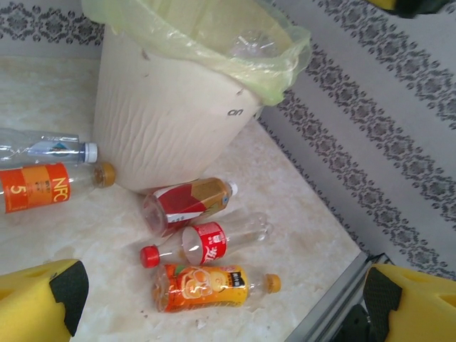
For the red-and-white label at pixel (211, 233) and the orange juice bottle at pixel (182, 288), which is closer to the gripper's fingertips? -> orange juice bottle
gripper needs to line up with the red cap at pixel (149, 253) — move left or right? -> left
